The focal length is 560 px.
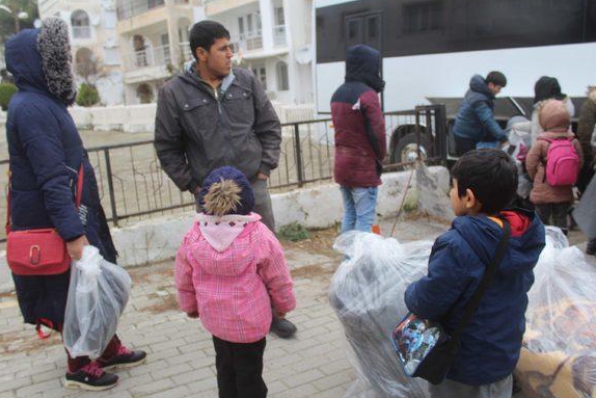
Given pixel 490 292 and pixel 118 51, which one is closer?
pixel 490 292

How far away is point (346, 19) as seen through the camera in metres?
10.8

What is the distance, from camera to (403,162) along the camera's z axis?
730 cm

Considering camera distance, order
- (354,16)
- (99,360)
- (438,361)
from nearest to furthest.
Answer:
(438,361) → (99,360) → (354,16)

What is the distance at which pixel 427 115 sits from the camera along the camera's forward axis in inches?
265

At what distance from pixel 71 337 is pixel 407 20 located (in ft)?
26.4

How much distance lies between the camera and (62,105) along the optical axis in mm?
2937

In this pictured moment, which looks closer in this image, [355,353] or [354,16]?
[355,353]

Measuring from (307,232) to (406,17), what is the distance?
507cm

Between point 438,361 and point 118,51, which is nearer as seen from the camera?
point 438,361

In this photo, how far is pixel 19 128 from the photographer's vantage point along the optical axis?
2.74 metres

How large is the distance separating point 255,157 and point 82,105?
35.0 metres

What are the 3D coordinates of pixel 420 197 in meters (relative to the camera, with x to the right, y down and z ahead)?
(1.45, -0.01, 6.64)

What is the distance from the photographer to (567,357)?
254 centimetres

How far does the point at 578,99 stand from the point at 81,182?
20.8 ft

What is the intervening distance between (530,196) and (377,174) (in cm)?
166

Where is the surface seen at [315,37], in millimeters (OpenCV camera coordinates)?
(356, -3347, 11622)

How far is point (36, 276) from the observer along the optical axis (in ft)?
9.76

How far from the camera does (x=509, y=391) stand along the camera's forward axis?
7.22ft

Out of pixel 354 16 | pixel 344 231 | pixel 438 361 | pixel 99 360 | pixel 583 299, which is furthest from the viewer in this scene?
pixel 354 16

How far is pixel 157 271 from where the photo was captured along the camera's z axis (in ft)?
16.8

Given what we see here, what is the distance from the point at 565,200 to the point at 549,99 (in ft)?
3.22

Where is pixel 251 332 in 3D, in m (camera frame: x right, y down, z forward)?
(-0.20, 0.57, 2.38)
